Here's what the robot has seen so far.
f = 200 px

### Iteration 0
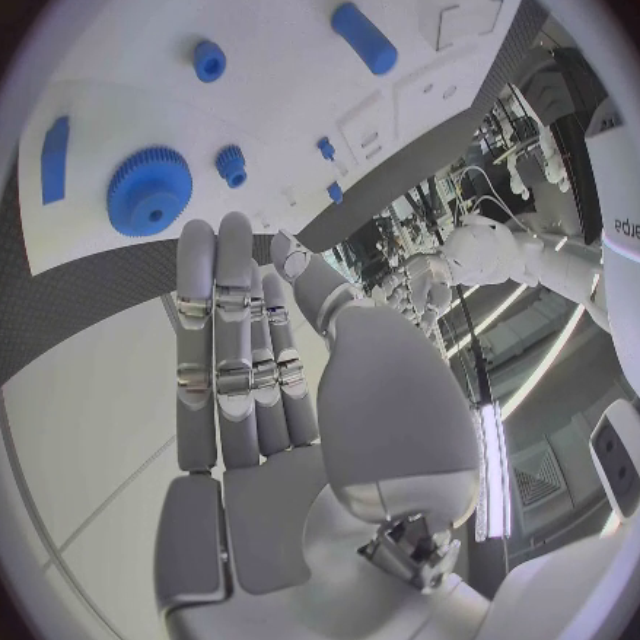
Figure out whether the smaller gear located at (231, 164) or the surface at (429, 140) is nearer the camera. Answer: Going with the smaller gear located at (231, 164).
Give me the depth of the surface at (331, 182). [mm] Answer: Looks like 281 mm.

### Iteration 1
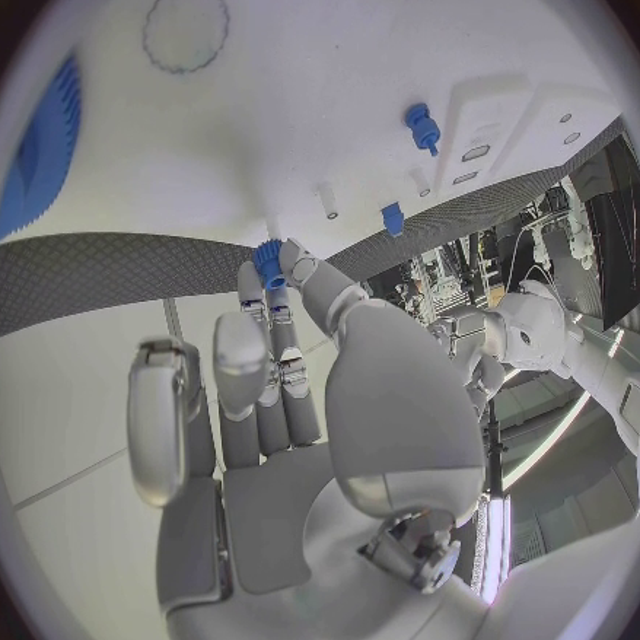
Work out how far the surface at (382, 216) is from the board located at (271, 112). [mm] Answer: roughly 173 mm
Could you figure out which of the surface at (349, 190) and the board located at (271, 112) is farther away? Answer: The surface at (349, 190) lies farther out.
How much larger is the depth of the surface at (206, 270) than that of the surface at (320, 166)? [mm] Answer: 75 mm.
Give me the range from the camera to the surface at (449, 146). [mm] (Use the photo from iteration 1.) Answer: Close to 99 mm.
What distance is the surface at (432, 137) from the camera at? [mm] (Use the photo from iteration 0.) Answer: The depth is 288 mm.
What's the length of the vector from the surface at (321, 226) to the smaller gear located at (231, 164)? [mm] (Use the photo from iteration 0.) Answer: Close to 367 mm.
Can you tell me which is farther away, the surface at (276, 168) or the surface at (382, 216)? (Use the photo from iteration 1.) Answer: The surface at (382, 216).
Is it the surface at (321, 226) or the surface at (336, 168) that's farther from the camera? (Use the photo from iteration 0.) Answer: The surface at (321, 226) is further away.
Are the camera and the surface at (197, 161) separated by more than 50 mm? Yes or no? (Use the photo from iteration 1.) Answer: yes
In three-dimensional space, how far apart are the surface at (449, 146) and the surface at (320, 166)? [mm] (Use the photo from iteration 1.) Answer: Looks like 92 mm.
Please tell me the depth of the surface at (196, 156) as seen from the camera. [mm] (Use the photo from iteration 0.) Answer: About 107 mm from the camera.
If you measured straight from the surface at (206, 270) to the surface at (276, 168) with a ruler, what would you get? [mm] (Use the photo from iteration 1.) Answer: My estimate is 128 mm.
